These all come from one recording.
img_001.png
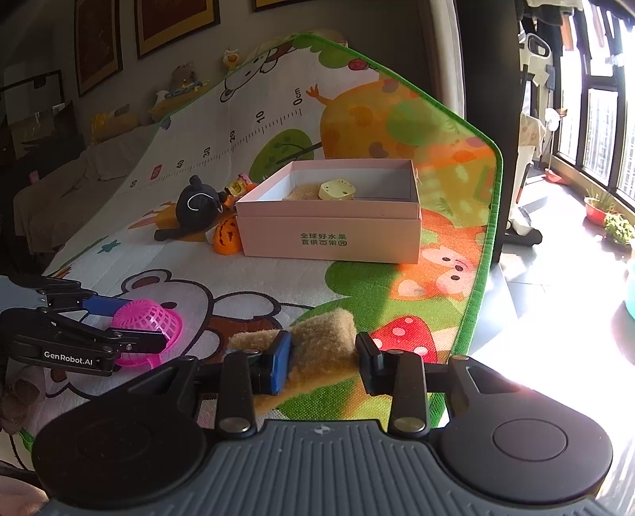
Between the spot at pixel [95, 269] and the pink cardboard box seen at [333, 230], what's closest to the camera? the pink cardboard box seen at [333, 230]
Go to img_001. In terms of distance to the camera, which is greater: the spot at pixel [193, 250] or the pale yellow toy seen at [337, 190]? the pale yellow toy seen at [337, 190]
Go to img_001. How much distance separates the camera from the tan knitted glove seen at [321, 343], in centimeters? about 12 centimetres
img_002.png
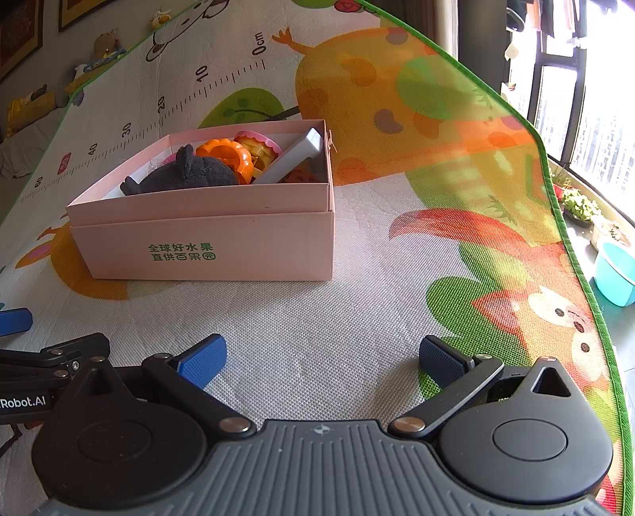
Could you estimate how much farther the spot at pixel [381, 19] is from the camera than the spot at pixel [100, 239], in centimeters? about 15 centimetres
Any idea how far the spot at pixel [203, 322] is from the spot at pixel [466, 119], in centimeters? about 38 centimetres
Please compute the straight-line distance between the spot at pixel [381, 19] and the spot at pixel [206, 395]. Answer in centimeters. about 50 centimetres
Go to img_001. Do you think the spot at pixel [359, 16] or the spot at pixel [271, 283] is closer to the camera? the spot at pixel [271, 283]
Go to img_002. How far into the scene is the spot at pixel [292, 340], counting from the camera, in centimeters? about 16 centimetres
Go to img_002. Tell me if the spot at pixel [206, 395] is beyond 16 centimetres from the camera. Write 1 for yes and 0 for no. 0
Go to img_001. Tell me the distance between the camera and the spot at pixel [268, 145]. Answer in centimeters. about 62 centimetres
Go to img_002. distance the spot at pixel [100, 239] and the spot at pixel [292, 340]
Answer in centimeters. about 16 centimetres
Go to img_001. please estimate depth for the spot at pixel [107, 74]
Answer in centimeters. about 141 centimetres
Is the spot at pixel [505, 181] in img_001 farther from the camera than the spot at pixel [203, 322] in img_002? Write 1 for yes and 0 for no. 1
